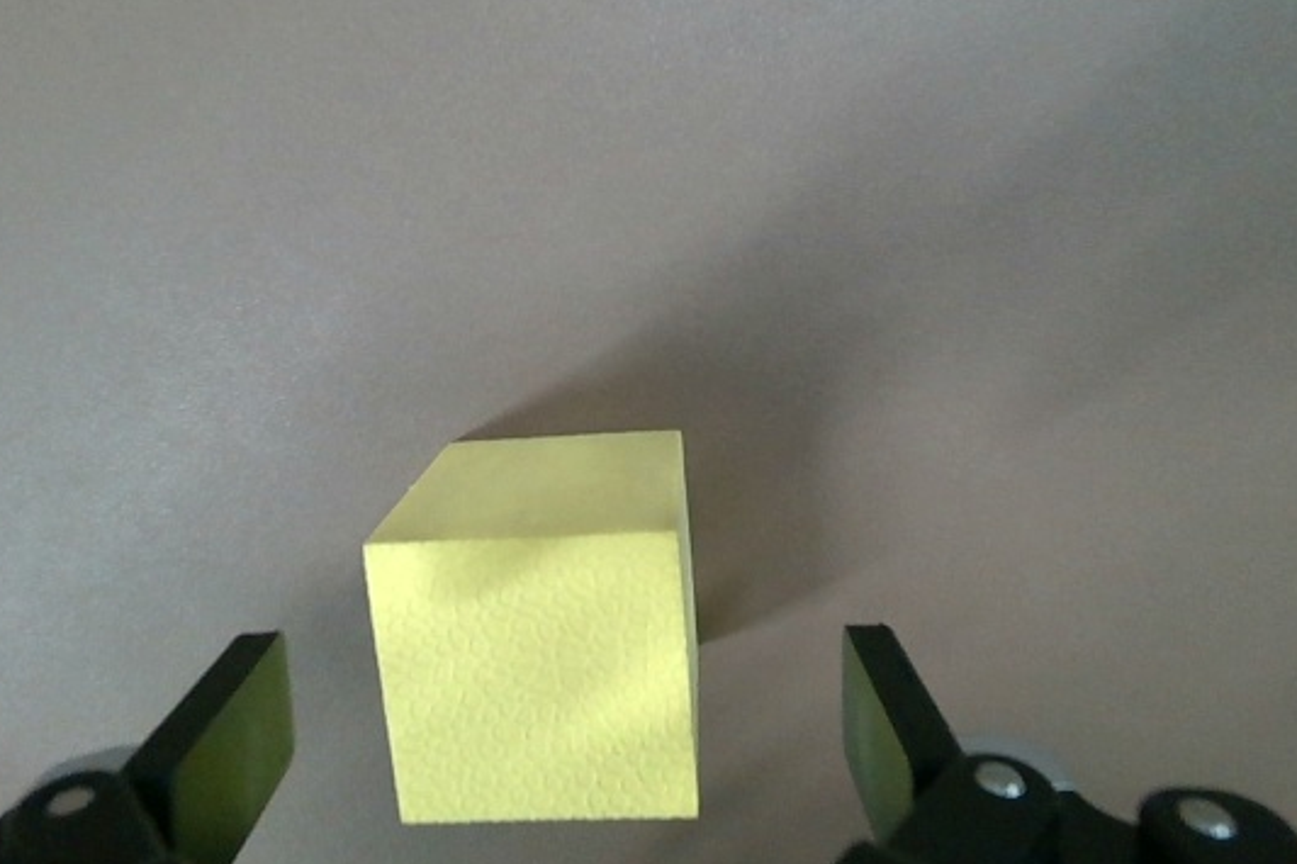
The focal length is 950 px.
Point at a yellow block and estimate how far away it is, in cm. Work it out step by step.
Pixel: (531, 563)
Edge pixels: (376, 639), (692, 623)
Size in pixels = √((692 - 376)² + (639 - 623)²) = 316 px
Physical size ≈ 5.7 cm
Distance from the camera = focal length · physical size / size in pixels = 950 · 5.7 / 316 = 17.1 cm
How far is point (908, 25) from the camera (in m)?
0.213
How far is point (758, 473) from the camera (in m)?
0.233
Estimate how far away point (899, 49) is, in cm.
21.3
